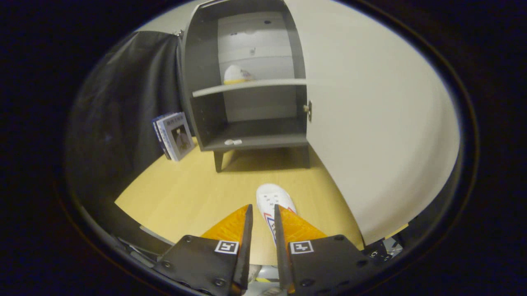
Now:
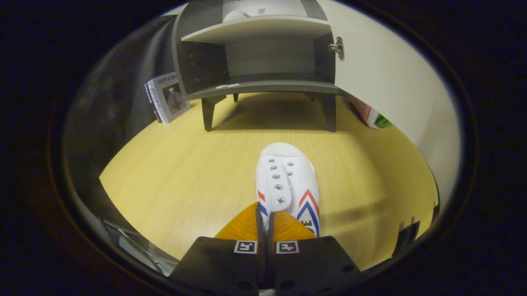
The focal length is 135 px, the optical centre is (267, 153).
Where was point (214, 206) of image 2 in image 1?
hidden
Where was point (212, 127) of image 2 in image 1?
[221, 169]
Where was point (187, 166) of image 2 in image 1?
[208, 198]
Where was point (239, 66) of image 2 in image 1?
[236, 113]
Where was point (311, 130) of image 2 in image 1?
[292, 169]
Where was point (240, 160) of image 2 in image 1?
[246, 193]
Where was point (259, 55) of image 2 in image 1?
[251, 104]
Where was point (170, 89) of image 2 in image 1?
[177, 130]
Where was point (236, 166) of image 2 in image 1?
[244, 198]
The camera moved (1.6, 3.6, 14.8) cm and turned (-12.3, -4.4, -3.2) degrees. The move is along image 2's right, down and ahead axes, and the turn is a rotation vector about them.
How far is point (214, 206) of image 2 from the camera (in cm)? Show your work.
Match in image 1: hidden, so can't triangulate
Estimated depth ≈ 19.4 cm
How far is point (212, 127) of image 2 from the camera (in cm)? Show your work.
Match in image 1: (221, 169)
Lens distortion: too large to triangulate
Estimated depth ≈ 36.0 cm
